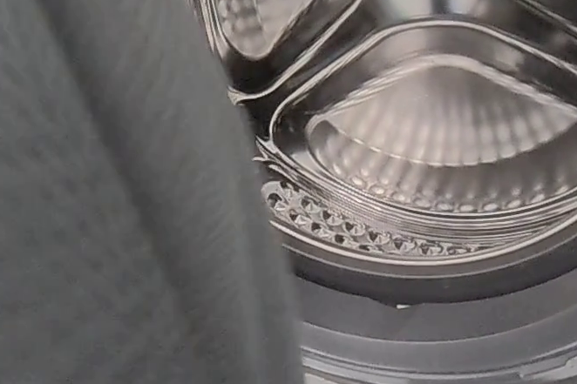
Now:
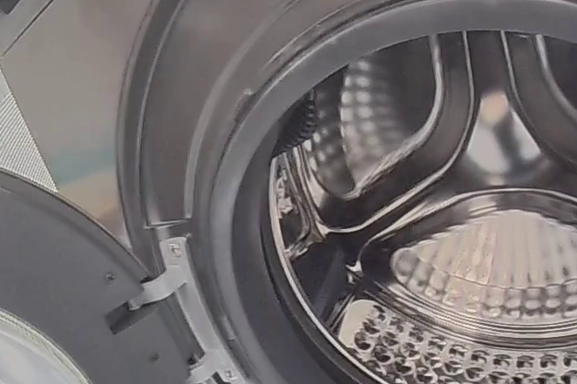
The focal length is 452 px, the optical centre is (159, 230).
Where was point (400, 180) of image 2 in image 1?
[313, 27]
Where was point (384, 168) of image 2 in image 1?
[296, 17]
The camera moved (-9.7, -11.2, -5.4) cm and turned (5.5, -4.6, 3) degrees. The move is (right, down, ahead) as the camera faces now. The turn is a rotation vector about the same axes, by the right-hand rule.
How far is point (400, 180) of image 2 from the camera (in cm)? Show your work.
In image 1: (313, 27)
Lens distortion: too large to triangulate
Estimated depth ≈ 46.6 cm
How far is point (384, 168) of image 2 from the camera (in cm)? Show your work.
In image 1: (296, 17)
Lens distortion: too large to triangulate
Estimated depth ≈ 47.5 cm
